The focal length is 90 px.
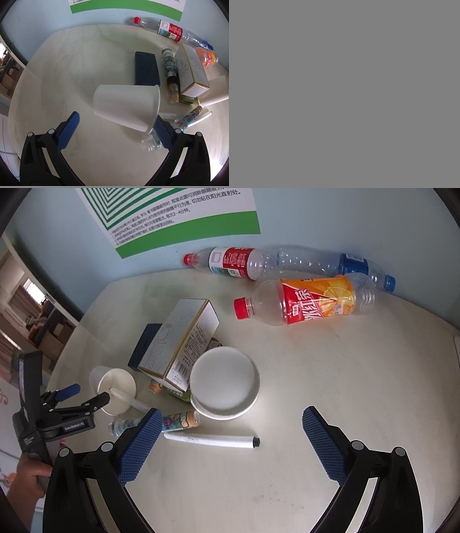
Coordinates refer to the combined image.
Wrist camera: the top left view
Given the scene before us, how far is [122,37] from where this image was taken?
25.8cm

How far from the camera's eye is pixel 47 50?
293mm

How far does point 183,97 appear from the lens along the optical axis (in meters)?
0.141

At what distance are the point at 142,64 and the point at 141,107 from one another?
111mm

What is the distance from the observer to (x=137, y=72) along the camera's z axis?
168 mm

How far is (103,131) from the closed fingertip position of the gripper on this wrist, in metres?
0.047

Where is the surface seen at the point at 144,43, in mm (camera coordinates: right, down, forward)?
(93, -148, 240)

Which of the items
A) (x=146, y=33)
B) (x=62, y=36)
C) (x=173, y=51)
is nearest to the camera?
(x=173, y=51)

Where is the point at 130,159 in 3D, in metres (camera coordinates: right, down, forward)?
(0.027, 0.123, 0.118)

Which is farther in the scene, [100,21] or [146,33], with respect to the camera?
[100,21]

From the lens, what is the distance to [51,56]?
26.2cm

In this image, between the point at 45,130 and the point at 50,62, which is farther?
the point at 50,62

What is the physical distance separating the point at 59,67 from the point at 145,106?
259 millimetres

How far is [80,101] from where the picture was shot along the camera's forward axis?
0.568 ft

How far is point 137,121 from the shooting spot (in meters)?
0.099

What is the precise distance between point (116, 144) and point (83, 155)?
6.8 centimetres

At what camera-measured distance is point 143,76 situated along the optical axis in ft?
0.537

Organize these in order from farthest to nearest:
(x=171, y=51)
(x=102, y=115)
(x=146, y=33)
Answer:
(x=146, y=33)
(x=171, y=51)
(x=102, y=115)

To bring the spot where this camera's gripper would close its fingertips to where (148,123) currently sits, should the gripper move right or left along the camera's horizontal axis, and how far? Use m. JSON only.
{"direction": "right", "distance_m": 0.040}

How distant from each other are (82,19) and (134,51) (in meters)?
0.357

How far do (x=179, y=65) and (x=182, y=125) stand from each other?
0.392ft

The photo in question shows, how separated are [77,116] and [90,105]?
0.064m

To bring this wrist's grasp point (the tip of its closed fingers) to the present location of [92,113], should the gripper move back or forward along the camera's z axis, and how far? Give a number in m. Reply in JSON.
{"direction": "forward", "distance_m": 0.030}

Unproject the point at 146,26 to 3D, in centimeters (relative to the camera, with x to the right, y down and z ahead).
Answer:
(12.6, -25.0, 26.7)

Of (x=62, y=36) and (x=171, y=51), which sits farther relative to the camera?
(x=62, y=36)

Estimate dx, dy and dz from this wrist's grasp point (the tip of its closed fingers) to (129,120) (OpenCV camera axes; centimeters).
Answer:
(1.9, 0.4, -2.6)

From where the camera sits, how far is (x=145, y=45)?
235 millimetres
